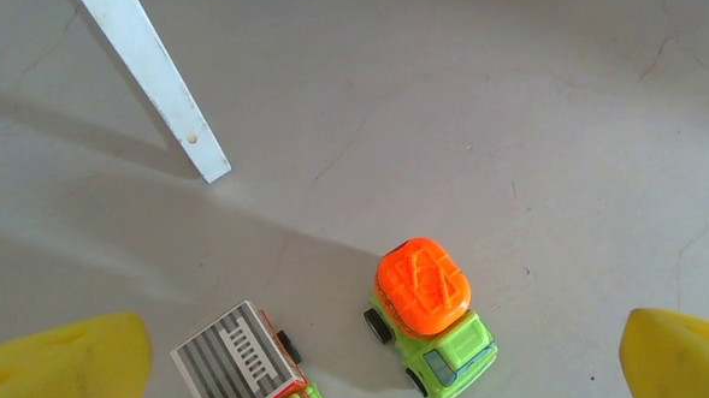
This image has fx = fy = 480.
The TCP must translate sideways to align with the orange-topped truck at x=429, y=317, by 1.5cm to the right.
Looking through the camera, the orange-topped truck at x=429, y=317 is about 14.3cm away.
